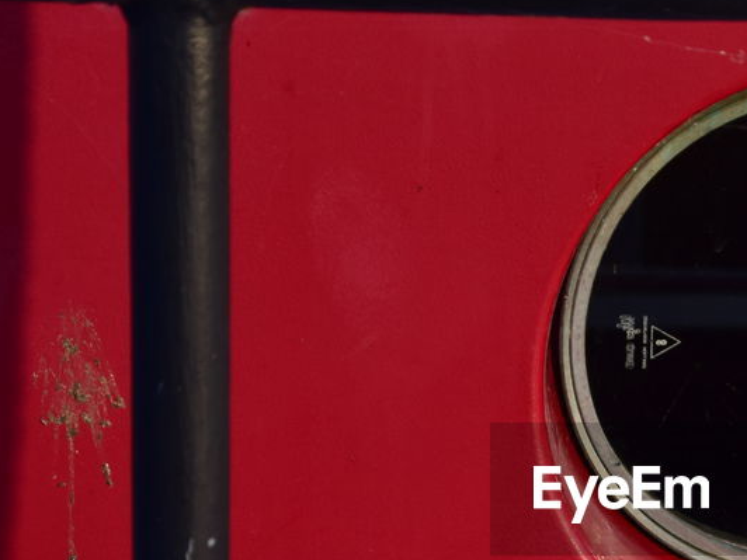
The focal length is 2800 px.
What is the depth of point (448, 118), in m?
1.073
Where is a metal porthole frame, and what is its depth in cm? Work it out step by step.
Position in the image: (587, 274)
Edge pixels: (635, 522), (746, 91)
Span in the image = sqrt((746 - 635)**2 + (522 - 91)**2) = 445 px
True span ~ 17.8 cm
Depth = focal length * true span / span in the image = 2800 * 17.8 / 445 = 112.0 cm
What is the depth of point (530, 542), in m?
1.104
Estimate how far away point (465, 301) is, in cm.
108.3
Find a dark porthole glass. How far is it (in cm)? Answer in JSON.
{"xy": [740, 306], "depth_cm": 112.1}
